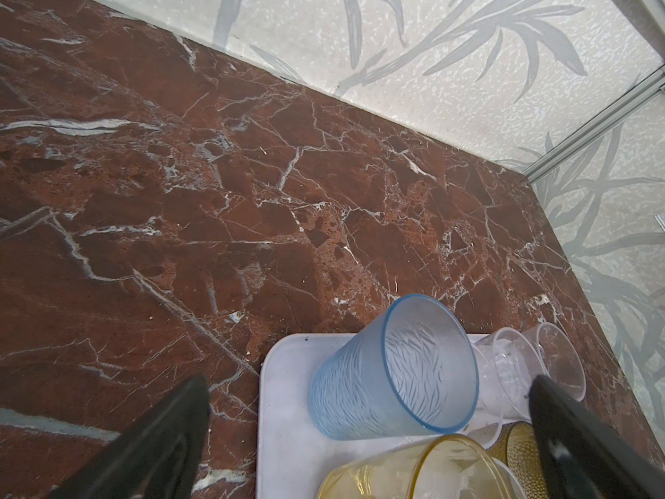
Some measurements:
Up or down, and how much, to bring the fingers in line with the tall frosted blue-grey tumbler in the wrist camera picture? Down 11.0cm.
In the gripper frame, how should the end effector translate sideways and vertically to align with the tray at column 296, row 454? Left 6.1cm / down 19.9cm.
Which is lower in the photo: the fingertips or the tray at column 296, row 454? The tray at column 296, row 454.
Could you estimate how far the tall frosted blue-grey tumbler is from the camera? 21.1cm.
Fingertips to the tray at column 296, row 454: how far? 22.8cm.
